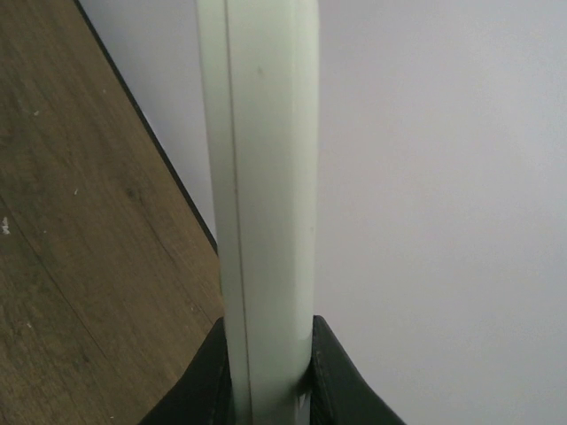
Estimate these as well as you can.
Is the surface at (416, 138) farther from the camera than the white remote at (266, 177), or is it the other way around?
the surface at (416, 138)

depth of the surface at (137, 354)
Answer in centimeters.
about 31.5 centimeters

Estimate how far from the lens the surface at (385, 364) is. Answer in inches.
about 19.6 inches

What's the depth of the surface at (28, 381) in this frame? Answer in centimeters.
about 23.6 centimeters

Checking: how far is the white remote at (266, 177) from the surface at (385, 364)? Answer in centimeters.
about 52.2 centimeters

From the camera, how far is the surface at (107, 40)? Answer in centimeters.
about 52.3 centimeters

